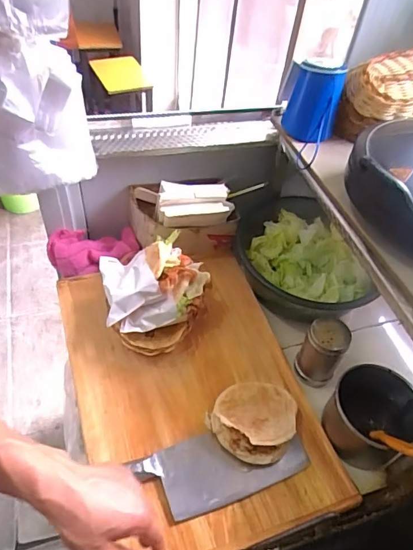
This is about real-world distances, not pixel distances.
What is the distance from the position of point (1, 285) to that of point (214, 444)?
4.382ft

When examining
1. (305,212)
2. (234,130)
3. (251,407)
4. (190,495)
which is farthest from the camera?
(305,212)

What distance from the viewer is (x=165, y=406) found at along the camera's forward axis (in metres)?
0.63

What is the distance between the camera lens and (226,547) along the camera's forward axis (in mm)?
518

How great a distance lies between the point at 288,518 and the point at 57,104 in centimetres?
60.5

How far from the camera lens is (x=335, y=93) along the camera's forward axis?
0.64 metres

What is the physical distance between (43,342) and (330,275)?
3.586 feet

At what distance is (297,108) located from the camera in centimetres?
70.1

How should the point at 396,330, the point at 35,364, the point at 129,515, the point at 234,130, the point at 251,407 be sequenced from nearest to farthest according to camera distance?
1. the point at 129,515
2. the point at 251,407
3. the point at 234,130
4. the point at 396,330
5. the point at 35,364

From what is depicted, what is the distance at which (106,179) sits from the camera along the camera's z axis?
81.9cm

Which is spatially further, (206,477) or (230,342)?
(230,342)

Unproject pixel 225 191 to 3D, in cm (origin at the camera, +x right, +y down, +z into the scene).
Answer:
(3.3, -14.3, 75.2)

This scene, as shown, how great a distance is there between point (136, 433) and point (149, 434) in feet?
0.06

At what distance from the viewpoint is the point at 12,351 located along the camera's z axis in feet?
4.96

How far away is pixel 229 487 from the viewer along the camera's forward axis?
22.02 inches

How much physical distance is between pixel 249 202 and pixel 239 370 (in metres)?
0.30

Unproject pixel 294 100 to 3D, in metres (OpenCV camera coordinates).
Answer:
(0.139, -0.278, 0.696)

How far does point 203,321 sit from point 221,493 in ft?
0.82

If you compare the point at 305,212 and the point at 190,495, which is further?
the point at 305,212

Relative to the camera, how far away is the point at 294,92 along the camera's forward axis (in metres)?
0.68

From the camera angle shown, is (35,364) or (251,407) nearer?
(251,407)

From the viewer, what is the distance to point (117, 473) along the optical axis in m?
0.45

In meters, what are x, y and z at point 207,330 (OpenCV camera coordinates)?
(0.002, 0.088, 0.700)
